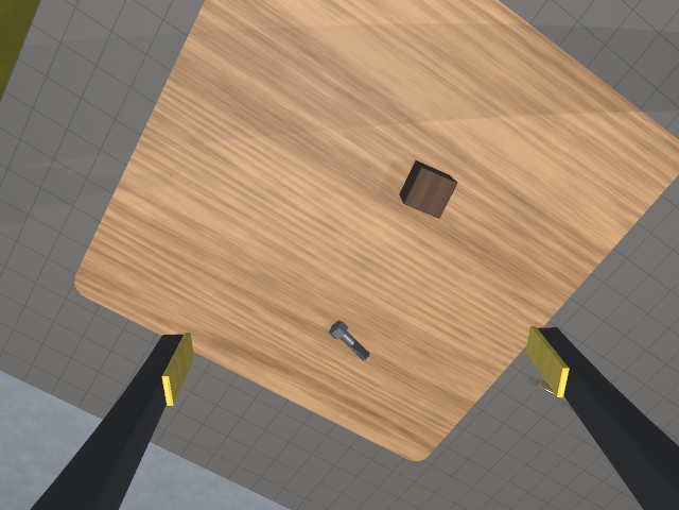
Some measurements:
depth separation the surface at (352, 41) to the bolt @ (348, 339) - 81 mm
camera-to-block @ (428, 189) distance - 376 mm
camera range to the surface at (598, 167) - 403 mm
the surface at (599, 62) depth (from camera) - 375 mm
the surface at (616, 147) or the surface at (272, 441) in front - the surface at (616, 147)
